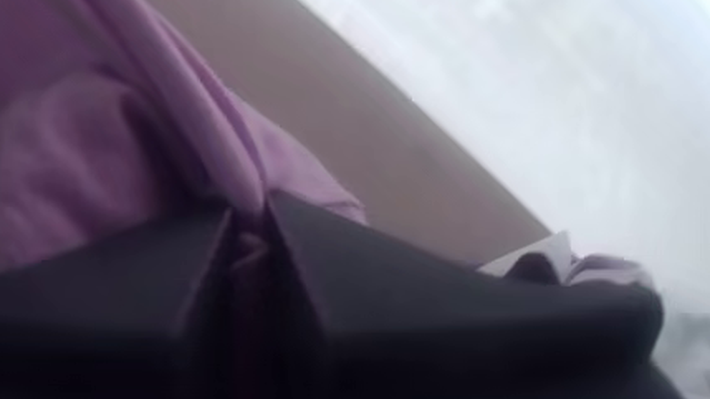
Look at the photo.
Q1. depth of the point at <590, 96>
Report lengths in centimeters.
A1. 58.2

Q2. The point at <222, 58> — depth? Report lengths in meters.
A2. 0.407

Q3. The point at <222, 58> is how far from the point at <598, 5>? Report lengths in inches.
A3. 14.5

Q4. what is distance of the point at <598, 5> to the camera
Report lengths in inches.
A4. 20.0

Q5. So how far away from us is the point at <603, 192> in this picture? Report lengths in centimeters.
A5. 65.1

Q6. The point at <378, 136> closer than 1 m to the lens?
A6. Yes.

